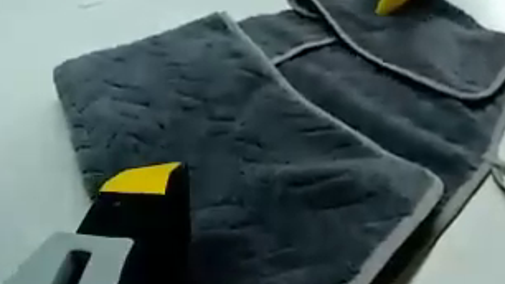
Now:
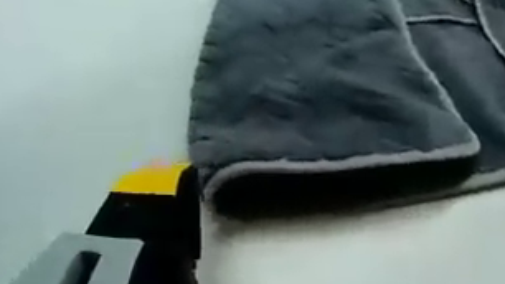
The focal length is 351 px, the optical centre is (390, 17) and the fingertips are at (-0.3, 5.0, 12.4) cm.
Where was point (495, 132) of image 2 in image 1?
[435, 155]
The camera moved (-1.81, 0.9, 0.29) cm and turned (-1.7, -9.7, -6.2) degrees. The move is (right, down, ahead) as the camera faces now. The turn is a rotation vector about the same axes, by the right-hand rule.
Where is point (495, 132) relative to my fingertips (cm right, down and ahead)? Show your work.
Match in image 1: (435, 155)
Lens distortion: too large to triangulate
Depth: about 20.8 cm
Right of the camera: about 6.7 cm
Down from the camera: about 7.4 cm
Offset = (right, down, depth) - fingertips = (6.7, 7.4, 20.8) - (-0.3, 5.0, 12.4) = (7.0, 2.4, 8.4) cm
Between the fingers? no
